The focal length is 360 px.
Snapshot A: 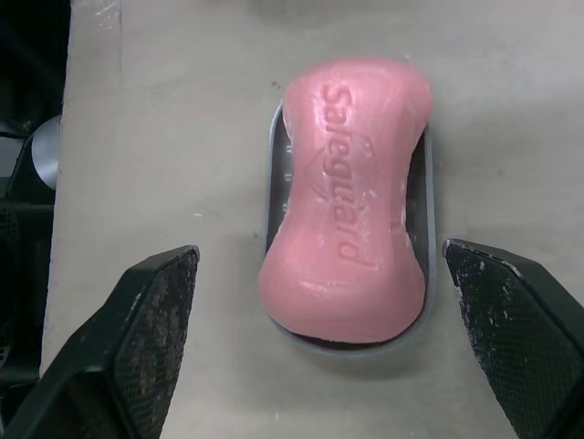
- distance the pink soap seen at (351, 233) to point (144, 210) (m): 0.09
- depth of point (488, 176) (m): 0.12
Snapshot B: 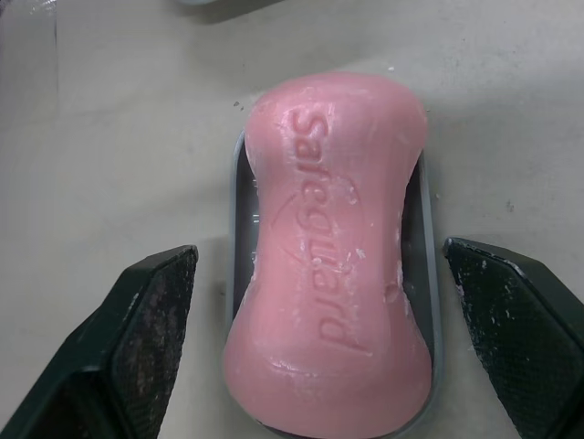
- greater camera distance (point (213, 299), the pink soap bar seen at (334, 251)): point (213, 299)
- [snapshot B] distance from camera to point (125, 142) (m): 0.12
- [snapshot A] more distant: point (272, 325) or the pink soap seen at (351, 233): point (272, 325)
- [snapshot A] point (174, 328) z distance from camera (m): 0.08
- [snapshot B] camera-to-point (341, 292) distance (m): 0.07
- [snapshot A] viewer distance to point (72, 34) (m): 0.17
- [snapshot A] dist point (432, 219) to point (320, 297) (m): 0.05
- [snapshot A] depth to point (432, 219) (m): 0.11
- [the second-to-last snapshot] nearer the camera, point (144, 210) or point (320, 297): point (320, 297)
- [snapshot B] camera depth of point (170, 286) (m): 0.08
